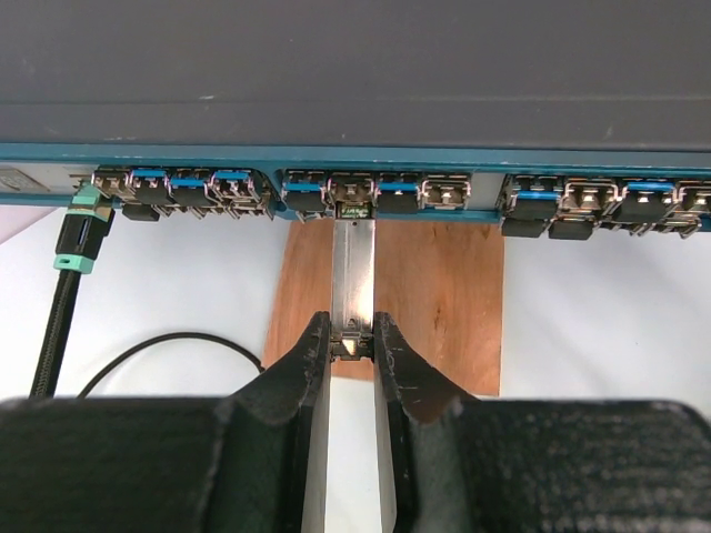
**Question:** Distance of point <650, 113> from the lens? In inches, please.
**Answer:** 4.5in from the camera.

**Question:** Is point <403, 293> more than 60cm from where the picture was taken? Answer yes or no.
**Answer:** No.

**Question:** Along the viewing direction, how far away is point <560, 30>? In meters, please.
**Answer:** Depth: 0.127m.

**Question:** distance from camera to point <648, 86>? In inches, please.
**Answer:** 4.6in, roughly.

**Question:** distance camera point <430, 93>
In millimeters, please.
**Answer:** Point <430, 93> sits about 126mm away.

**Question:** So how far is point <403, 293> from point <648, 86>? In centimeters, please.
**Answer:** It's about 30.8cm.

